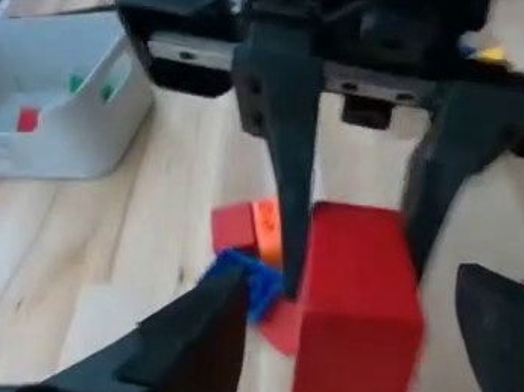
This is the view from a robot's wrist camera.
1. Which would survive longer if the image were gradually cropped from the left: the long red block at pixel column 359, row 344 or the orange block at pixel column 265, row 207?
The long red block
2. Taking min over x of the image's centre point and the long red block at pixel column 359, row 344, which would be picked, the object or the centre?
The centre
